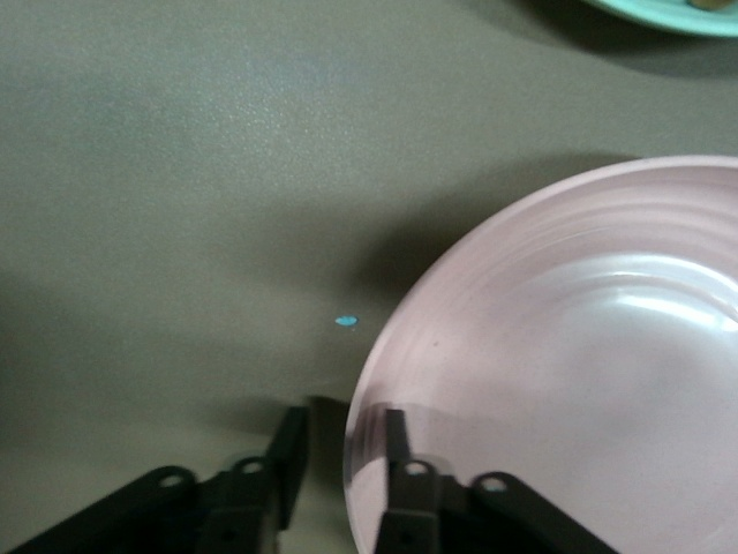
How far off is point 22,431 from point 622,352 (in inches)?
9.04

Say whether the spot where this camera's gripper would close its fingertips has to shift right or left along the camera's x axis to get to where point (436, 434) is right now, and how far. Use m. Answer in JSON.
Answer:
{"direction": "right", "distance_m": 0.034}

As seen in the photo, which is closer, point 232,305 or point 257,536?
point 257,536

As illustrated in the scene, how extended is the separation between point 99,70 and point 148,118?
0.069 ft

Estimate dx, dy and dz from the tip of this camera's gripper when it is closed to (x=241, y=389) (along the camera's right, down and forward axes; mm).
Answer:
(-39, -22, 4)

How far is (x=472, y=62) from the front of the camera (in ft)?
0.468

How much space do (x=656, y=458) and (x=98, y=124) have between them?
23.4 cm

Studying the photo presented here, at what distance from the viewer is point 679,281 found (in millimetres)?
154

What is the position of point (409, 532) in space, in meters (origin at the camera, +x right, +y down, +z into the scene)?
(0.007, 0.050, 0.089)

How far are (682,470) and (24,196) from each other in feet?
0.854

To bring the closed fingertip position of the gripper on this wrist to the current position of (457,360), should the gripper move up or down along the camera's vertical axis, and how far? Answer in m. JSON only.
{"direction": "up", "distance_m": 0.035}

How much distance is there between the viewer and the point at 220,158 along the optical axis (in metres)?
0.151

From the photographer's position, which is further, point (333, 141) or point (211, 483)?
point (333, 141)

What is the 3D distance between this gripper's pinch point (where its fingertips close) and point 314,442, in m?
0.015

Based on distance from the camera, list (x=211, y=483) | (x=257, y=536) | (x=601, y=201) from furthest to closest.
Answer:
(x=601, y=201) → (x=211, y=483) → (x=257, y=536)

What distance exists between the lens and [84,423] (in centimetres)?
17.2

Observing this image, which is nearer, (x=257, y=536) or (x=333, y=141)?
(x=257, y=536)

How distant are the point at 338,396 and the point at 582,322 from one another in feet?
0.304

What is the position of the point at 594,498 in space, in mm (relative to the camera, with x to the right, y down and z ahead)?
(86, 84, 172)

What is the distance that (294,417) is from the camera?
0.511 feet

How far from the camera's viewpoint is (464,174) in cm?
15.0

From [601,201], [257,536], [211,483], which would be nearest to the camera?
[257,536]

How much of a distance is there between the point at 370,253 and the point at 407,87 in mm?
56

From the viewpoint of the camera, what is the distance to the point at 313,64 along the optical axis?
144 mm

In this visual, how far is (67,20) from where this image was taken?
0.143 meters

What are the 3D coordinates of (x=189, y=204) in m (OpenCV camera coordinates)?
(-0.063, -0.027, 0.154)

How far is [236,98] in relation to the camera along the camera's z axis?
14.7 cm
